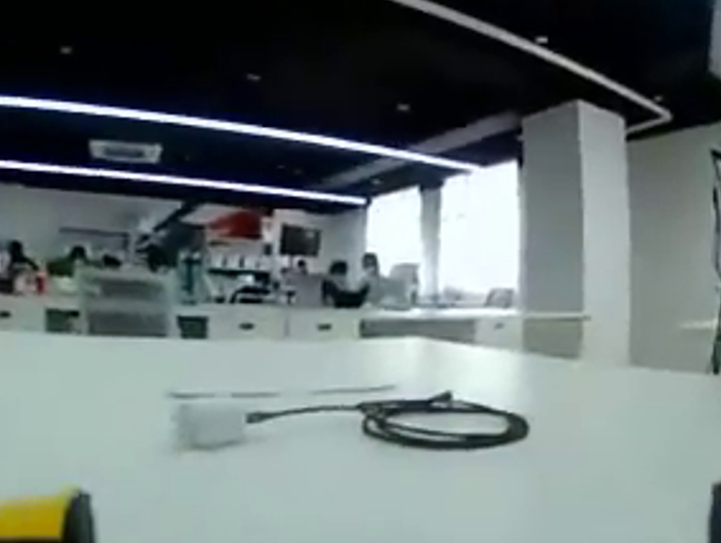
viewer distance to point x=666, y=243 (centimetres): 489.4
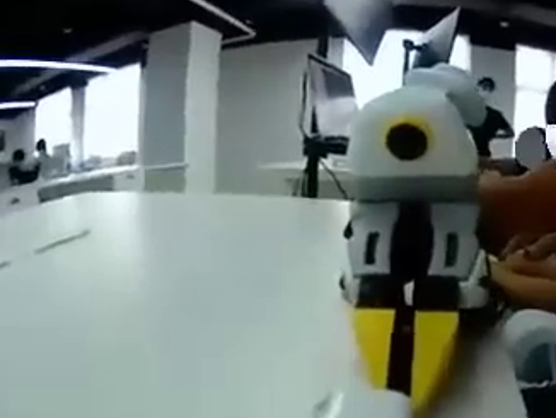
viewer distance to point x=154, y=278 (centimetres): 33.7
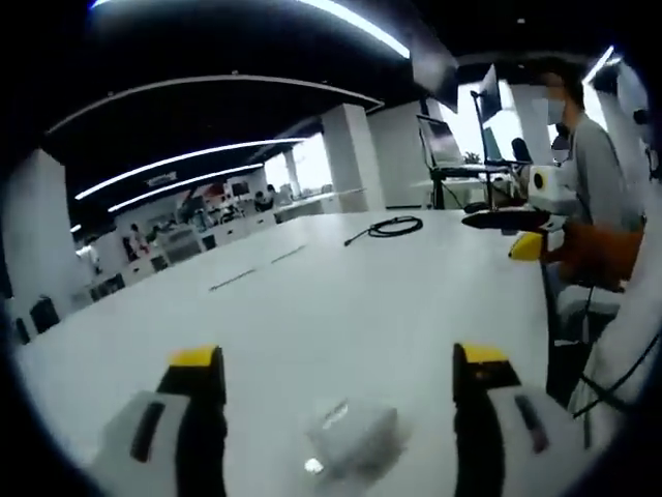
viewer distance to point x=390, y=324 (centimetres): 23.3
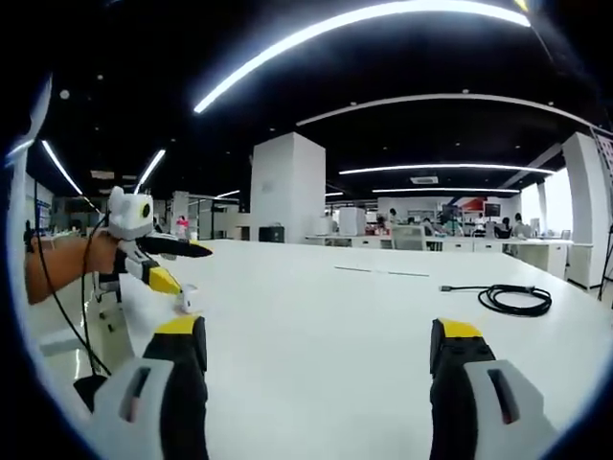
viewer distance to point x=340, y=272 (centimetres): 57.7
